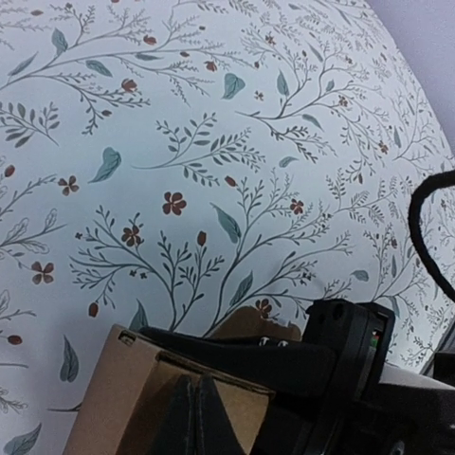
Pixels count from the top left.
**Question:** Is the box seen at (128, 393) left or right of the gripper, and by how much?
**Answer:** Looks like 2.4cm left.

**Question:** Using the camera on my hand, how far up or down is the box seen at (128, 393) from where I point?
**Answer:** 1.2cm down in the tool frame.

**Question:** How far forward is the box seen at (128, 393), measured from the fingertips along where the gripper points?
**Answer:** Still 0.6cm.

